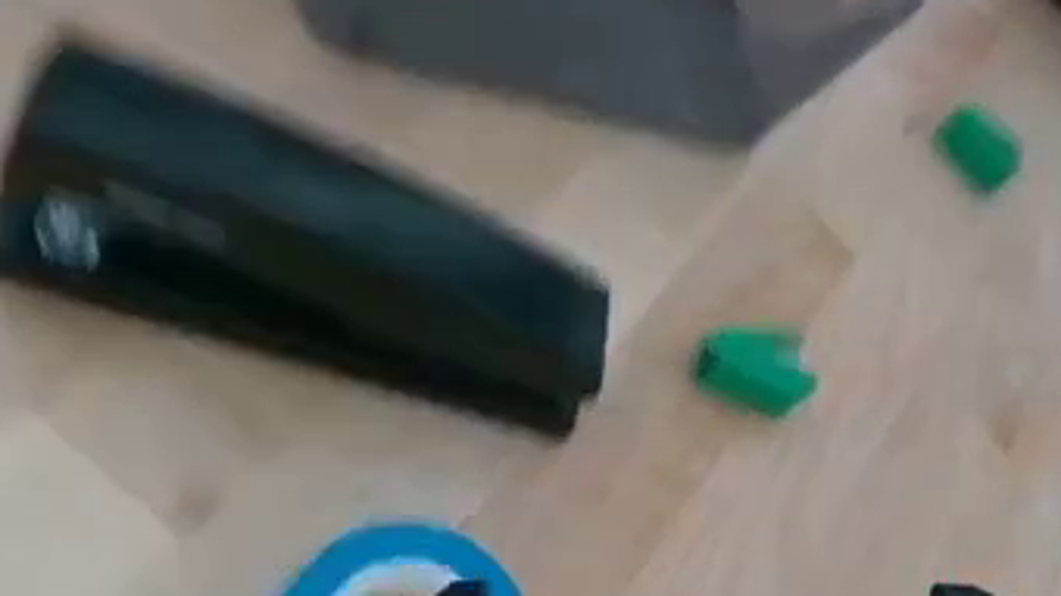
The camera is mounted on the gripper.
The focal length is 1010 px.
Q1. If you cut the photo in half but wanted to keep the black stapler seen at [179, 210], which half would you throw away, left or right?
A1. Right.

Q2. To shrink the gap between the black stapler and the blue tape roll, which way in the picture should the black stapler be slid, right or left?
A2. Right.

